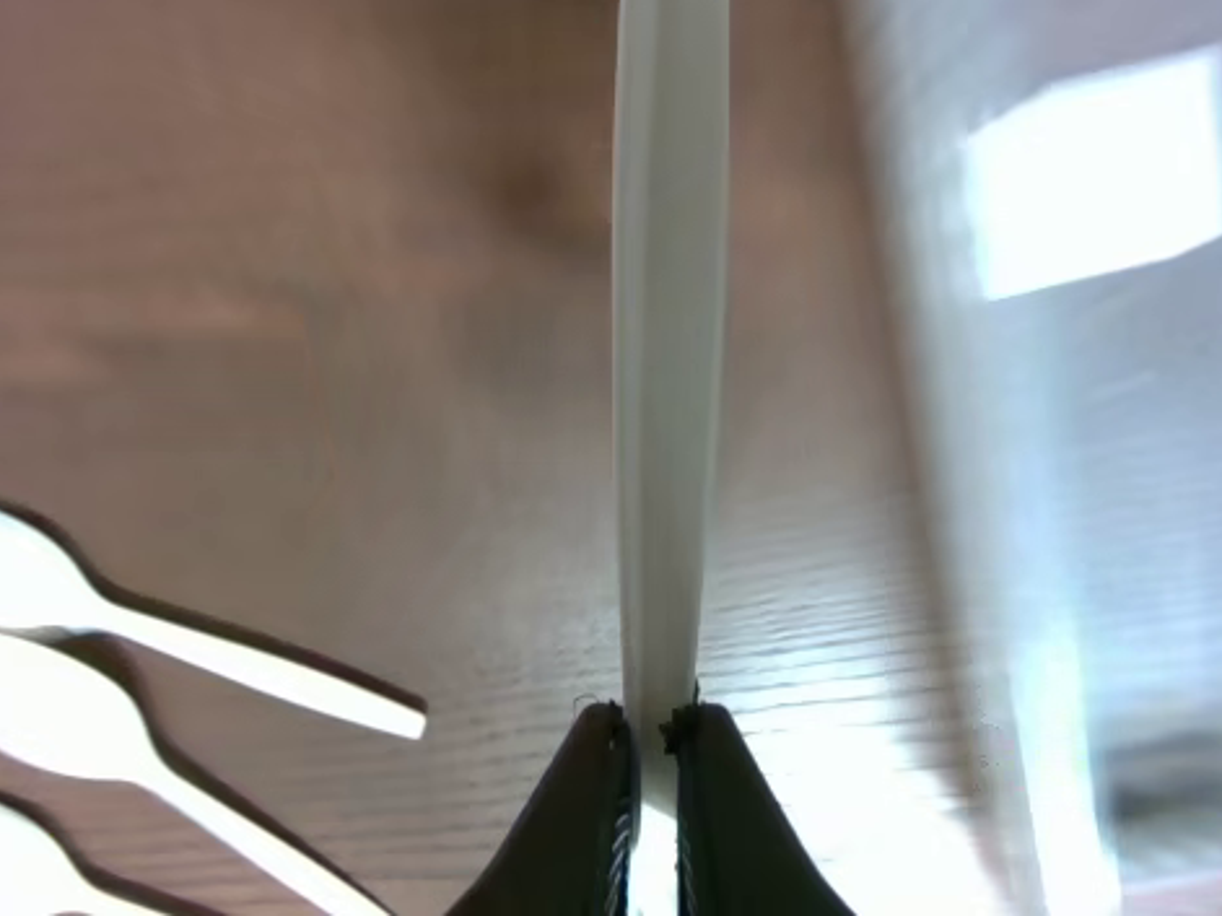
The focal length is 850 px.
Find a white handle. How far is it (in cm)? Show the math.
Position in the image: (234, 660)
Opposite edges: (100, 612), (422, 729)
Size in the image = √((422 - 100)² + (729 - 612)²) = 343 px
Real size ≈ 10.0 cm
Depth = focal length × real size / size in the image = 850 × 10.0 / 343 = 24.8 cm
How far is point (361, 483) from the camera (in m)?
0.238
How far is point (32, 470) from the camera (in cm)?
23.9
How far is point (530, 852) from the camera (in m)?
0.061
